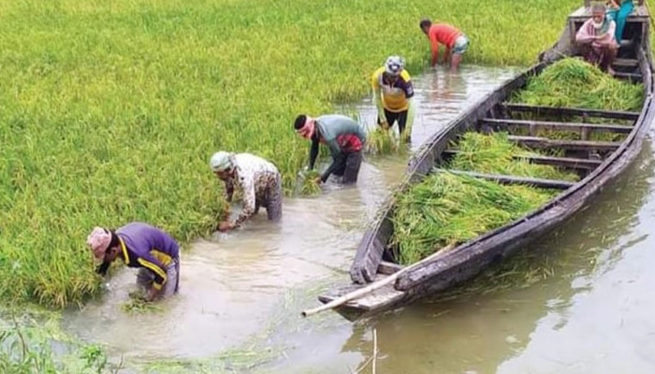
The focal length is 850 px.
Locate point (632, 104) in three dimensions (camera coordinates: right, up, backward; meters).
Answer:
(3.02, 0.82, -8.43)

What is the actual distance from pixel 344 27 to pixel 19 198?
7.86 metres

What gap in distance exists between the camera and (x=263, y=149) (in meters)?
7.30

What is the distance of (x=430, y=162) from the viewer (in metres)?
6.31

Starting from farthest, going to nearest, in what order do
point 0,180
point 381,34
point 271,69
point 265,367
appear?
point 381,34 → point 271,69 → point 0,180 → point 265,367

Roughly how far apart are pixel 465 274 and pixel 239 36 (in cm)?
847

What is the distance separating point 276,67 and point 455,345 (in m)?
6.48

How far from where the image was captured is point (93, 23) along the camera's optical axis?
13.5 meters

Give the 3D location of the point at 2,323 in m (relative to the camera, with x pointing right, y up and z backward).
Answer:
(-1.82, -0.77, -4.75)

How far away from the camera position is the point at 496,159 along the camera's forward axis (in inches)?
265

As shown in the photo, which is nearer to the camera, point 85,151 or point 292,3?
point 85,151

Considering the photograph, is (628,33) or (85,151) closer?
(85,151)

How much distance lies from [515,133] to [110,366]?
15.1ft

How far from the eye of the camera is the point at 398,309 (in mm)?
4863

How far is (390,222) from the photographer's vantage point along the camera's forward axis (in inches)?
212

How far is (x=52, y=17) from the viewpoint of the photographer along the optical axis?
46.0 feet

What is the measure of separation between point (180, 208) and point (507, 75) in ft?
20.6

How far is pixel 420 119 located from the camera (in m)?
9.27

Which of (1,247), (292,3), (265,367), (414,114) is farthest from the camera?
(292,3)

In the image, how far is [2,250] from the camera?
17.2ft

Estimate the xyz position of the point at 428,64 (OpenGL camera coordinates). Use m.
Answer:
(1.39, 1.69, -11.74)

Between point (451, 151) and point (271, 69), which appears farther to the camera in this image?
point (271, 69)

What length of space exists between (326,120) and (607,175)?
2.20m
